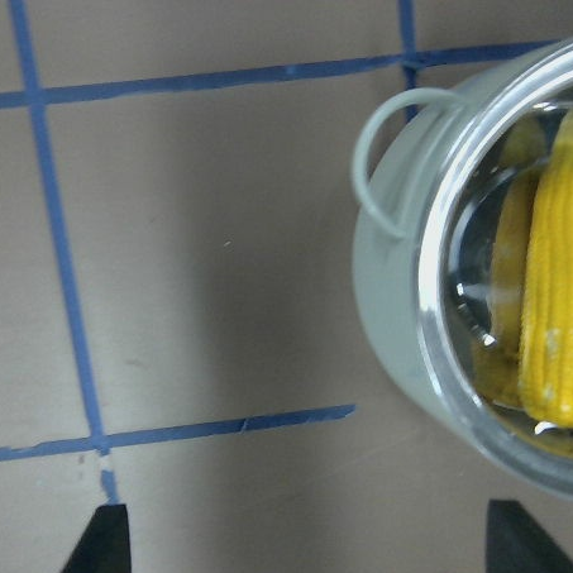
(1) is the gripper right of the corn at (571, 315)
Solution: no
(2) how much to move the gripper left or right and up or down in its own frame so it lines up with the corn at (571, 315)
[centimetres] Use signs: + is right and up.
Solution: (15.9, 3.3)
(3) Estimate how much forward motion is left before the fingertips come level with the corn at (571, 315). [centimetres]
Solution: 17.0
